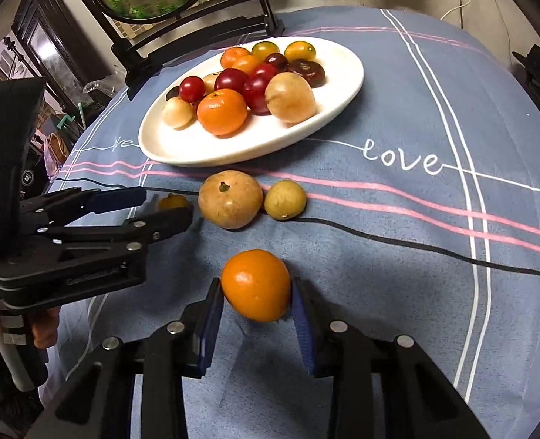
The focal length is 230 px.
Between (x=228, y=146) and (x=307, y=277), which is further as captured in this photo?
(x=228, y=146)

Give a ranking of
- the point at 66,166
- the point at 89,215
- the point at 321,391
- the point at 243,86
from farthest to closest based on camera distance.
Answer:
1. the point at 66,166
2. the point at 89,215
3. the point at 243,86
4. the point at 321,391

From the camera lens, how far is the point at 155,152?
0.626 ft

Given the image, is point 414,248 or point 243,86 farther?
point 243,86

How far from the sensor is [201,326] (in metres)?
0.076

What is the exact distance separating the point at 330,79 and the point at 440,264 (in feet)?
0.665

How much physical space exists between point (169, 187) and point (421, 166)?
0.218 metres

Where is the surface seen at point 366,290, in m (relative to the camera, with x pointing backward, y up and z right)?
(-0.118, -0.040, 0.056)

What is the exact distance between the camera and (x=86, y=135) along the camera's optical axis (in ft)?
1.227

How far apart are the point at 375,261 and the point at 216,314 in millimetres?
93

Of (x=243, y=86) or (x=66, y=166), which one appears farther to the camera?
(x=66, y=166)

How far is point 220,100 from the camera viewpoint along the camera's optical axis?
0.575 feet

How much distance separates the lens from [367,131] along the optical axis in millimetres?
167

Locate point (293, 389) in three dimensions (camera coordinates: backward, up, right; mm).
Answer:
(-103, -96, 15)

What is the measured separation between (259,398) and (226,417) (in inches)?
1.11

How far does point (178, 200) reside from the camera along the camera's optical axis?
168mm

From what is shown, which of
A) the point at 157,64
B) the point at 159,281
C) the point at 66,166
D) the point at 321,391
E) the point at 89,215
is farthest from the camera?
the point at 157,64

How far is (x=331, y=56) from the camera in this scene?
0.207 m

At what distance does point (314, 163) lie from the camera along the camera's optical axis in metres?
0.168

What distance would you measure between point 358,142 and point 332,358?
0.508ft

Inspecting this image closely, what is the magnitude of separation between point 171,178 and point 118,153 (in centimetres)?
15.7

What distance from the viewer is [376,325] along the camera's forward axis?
108mm

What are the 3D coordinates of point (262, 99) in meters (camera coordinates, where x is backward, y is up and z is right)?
(-0.186, 0.109, -0.005)
